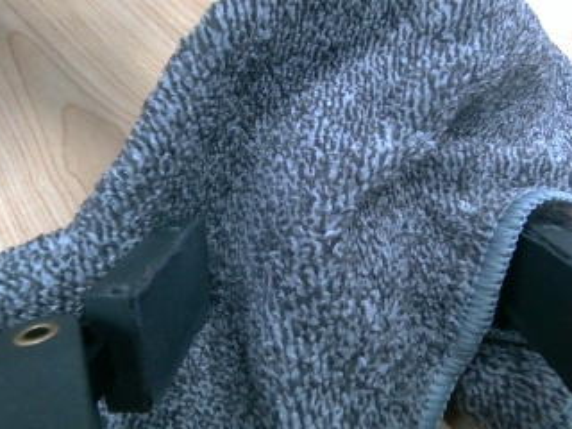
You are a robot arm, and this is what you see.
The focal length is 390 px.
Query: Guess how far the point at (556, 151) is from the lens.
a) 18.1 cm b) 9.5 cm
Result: b)
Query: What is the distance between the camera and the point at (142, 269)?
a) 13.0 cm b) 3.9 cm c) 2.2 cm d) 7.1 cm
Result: d)
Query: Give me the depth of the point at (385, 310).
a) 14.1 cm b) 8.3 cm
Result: b)
